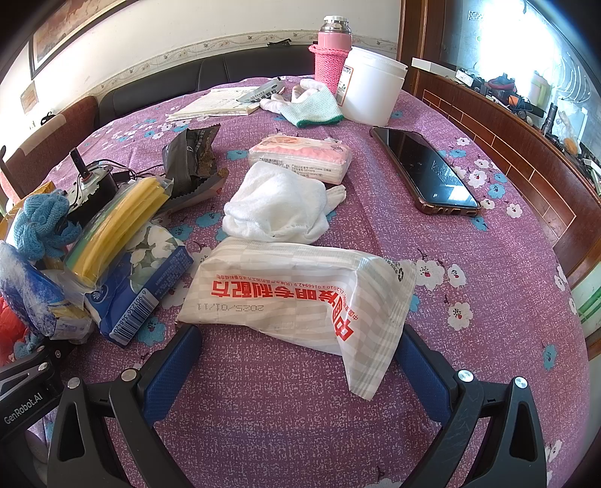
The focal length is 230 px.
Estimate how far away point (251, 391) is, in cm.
9.5
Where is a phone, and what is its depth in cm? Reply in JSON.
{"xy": [428, 169], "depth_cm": 19.8}
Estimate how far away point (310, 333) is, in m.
0.106
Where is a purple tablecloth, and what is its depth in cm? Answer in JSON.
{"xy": [470, 244], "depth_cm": 15.0}
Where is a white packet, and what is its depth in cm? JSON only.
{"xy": [301, 297], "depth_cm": 10.7}
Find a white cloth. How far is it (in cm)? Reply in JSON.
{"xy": [278, 207], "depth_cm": 11.3}
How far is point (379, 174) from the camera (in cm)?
19.6
